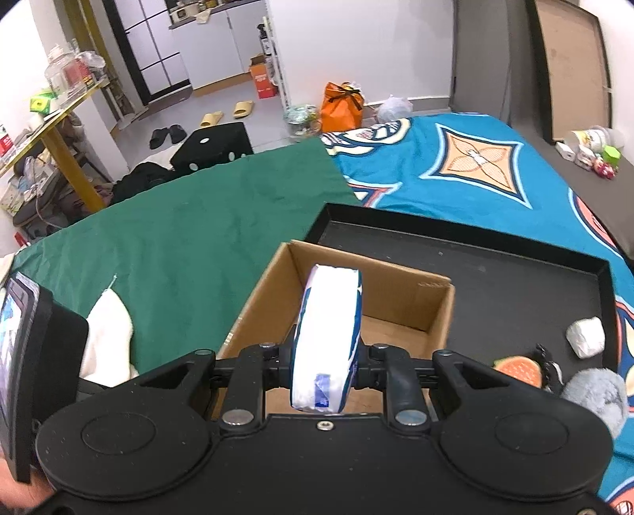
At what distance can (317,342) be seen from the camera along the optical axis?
0.09 metres

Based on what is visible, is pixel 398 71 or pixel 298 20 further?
pixel 398 71

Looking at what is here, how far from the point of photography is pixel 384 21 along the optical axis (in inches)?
41.98

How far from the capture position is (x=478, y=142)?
48.7 cm

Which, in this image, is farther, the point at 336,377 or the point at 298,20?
the point at 298,20

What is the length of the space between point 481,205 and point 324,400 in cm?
41.1

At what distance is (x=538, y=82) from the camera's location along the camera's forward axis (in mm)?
478

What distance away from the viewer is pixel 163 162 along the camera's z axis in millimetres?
1431

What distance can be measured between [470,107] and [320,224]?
1.43 meters

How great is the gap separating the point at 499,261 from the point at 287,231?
29.8cm

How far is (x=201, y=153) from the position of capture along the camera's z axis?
3.463 ft

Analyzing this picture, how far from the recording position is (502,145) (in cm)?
47.0

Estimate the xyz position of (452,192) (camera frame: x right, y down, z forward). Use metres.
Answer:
(0.197, -0.105, 0.423)

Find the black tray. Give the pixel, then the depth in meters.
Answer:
(515,277), 0.312 meters

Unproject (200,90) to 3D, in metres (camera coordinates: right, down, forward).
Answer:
(-1.131, -1.535, 2.175)

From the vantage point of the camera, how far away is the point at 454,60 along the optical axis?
4.089ft

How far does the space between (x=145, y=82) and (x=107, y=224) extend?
290.5 centimetres

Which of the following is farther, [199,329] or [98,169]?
[98,169]

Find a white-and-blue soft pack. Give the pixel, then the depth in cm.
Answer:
(326,337), 9.2 cm
